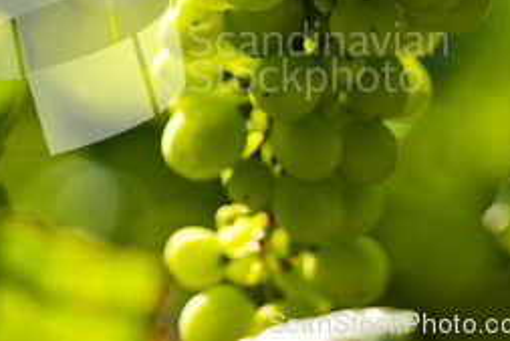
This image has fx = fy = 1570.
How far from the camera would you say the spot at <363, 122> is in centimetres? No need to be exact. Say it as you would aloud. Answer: Twenty-six centimetres.
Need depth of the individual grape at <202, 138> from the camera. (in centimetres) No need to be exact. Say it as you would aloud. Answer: Twenty-six centimetres.
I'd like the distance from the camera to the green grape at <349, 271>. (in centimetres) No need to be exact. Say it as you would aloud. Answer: Twenty-six centimetres.
